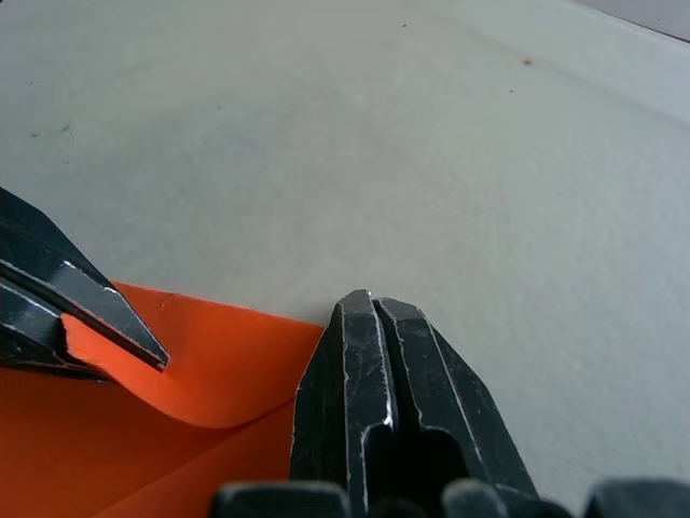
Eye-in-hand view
Q1. Find the distance between the spot at pixel x=450, y=120 and the camera.
A1. It's 0.155 m away.

Q2. From the camera's point of view, which is nearer: the spot at pixel x=607, y=283 or the spot at pixel x=667, y=28?
A2. The spot at pixel x=607, y=283 sits closer.

Q3. Tell me how far it is between the spot at pixel x=108, y=85 and the spot at pixel x=667, y=28.
A3. Roughly 0.241 m.

Q4. How far does the spot at pixel x=295, y=161 sit from the spot at pixel x=607, y=283?
A4. Roughly 0.101 m.

Q5. Who is nearer to the camera, the spot at pixel x=74, y=303 or the spot at pixel x=108, y=85?
A5. The nearer one is the spot at pixel x=74, y=303.

Q6. 0.077 m: is the spot at pixel x=645, y=485 farther than that from the camera?
A6. no

Q7. depth of the spot at pixel x=295, y=161
A7. It's roughly 0.143 m from the lens.

